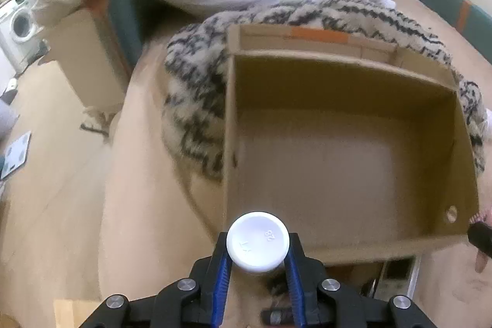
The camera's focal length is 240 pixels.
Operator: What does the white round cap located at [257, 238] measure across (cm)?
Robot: About 2.7 centimeters.
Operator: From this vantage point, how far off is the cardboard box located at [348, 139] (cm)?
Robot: Its depth is about 30.5 centimeters.
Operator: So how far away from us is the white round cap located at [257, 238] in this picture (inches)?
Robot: Roughly 4.0 inches from the viewpoint.
